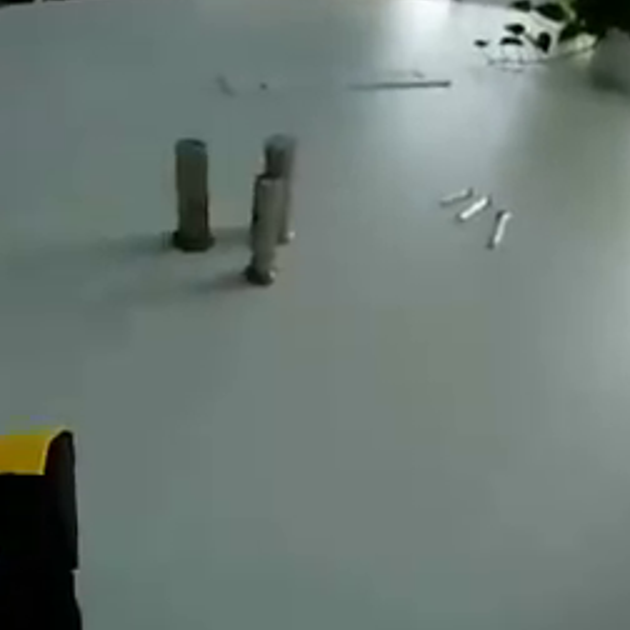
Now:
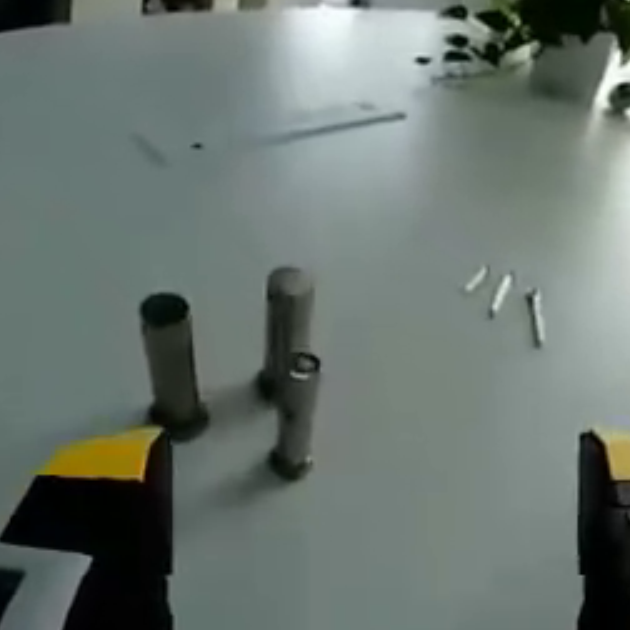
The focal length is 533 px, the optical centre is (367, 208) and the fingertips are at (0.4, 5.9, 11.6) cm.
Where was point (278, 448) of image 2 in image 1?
[252, 264]
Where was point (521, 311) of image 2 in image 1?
[488, 222]
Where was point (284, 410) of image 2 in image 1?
[256, 222]
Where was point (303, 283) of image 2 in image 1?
[291, 148]
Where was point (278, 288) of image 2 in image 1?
[270, 147]
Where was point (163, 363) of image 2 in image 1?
[186, 202]
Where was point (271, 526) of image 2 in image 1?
[231, 316]
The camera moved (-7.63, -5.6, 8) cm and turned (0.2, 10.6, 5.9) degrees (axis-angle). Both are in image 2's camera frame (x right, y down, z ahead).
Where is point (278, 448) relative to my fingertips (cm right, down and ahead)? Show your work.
In image 1: (252, 264)
Lens distortion: too large to triangulate
Estimated depth ≈ 19.3 cm
Right of the camera ≈ -3.5 cm
Down from the camera ≈ 9.5 cm
From the fingertips = (right, down, depth) - fingertips = (-3.5, 9.5, 19.3) - (0.4, 5.9, 11.6) = (-3.9, 3.6, 7.7) cm
Between the fingers? no
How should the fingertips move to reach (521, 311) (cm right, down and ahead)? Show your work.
In image 1: (488, 222)
Lens distortion: small
Without the rotation = (488, 222) rotated by (-0.2, -10.6, -5.9) degrees = (388, 216)
Parallax in x = 388 - 521 = -133 px
Pixels from centre = 388 - 367 = 21 px
Depth = (focal length · move right - pixels from centre · move ahead) / parallax = (533 · (-7.63) - 21 · 8) / (-133) = (-4066.79 - 168) / (-133) = -4234.79 / (-133) = 31.8 cm
Right of the camera ≈ 9.6 cm
Down from the camera ≈ 6.4 cm
From the fingertips = (right, down, depth) - fingertips = (9.6, 6.4, 31.8) - (0.4, 5.9, 11.6) = (9.2, 0.5, 20.2) cm
Between the fingers? no
